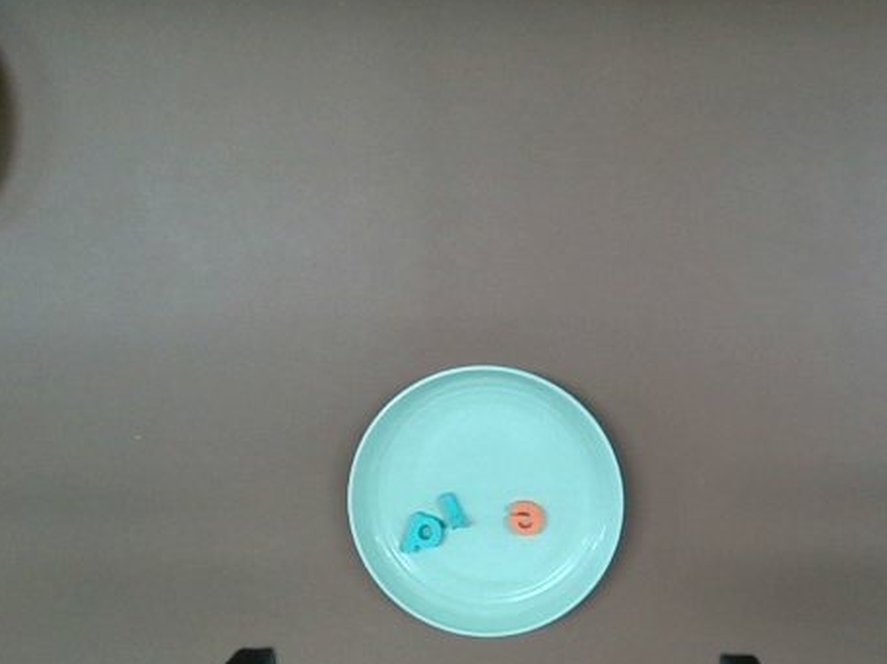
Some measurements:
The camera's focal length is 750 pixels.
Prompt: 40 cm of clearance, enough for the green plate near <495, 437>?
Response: Yes

